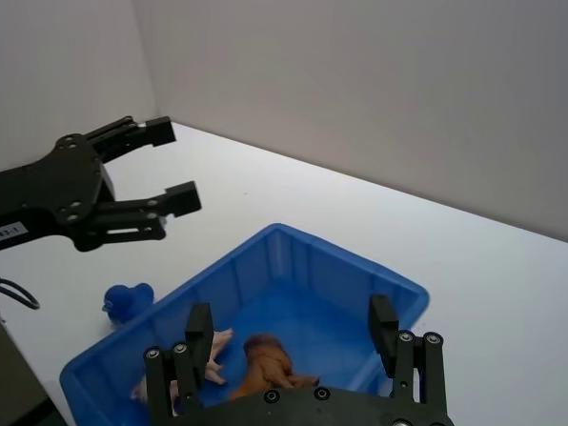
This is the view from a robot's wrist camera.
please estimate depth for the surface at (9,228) Estimated at 0.207 metres.
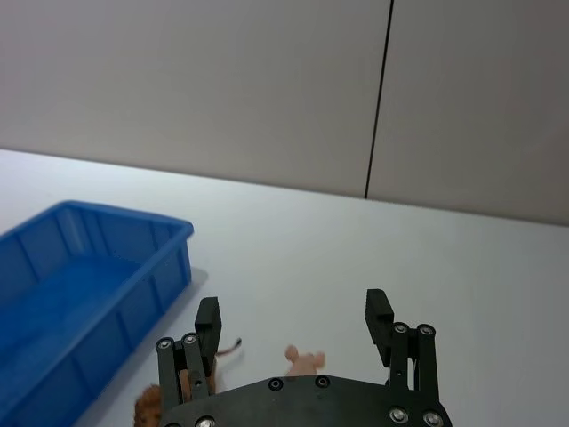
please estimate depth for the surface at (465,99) Estimated at 0.453 metres.
